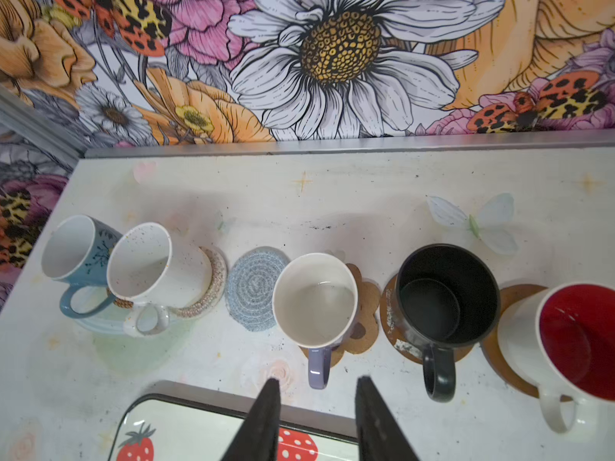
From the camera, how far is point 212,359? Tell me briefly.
The camera is 34.7cm from point 212,359.

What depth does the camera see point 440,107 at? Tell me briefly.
Close to 37.7cm.

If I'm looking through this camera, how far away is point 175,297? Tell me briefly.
Close to 32.7cm.

